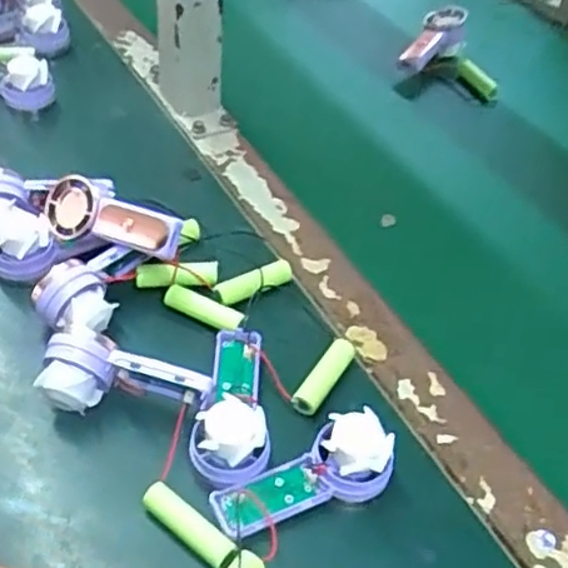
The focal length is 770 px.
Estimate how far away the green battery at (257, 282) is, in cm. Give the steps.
Endpoints: (216, 298), (291, 268)
Real size ≈ 4.9 cm
Size in pixels = √((291 − 216)² + (298 − 268)²) = 81 px
Depth = focal length × real size ÷ size in pixels = 770 × 4.9 ÷ 81 = 46.6 cm
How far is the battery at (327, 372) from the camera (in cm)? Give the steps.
Endpoints: (349, 341), (298, 412)
Real size ≈ 4.8 cm
Size in pixels = √((349 − 298)² + (412 − 341)²) = 87 px
Depth = focal length × real size ÷ size in pixels = 770 × 4.8 ÷ 87 = 42.5 cm
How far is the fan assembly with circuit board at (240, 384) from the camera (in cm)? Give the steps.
Endpoints: (230, 330), (229, 486)
Real size ≈ 8.0 cm
Size in pixels = √((230 − 229)² + (486 − 330)²) = 156 px
Depth = focal length × real size ÷ size in pixels = 770 × 8.0 ÷ 156 = 39.5 cm
